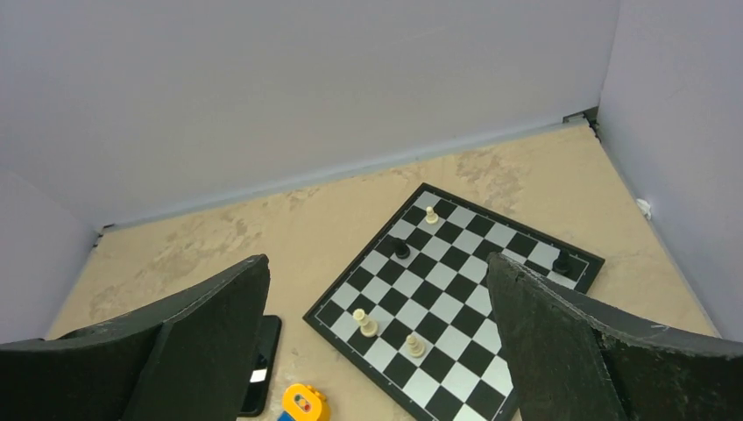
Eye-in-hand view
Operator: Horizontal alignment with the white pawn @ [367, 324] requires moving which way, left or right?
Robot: That's left.
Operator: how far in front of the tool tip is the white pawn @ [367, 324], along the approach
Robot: Approx. 6.7 in.
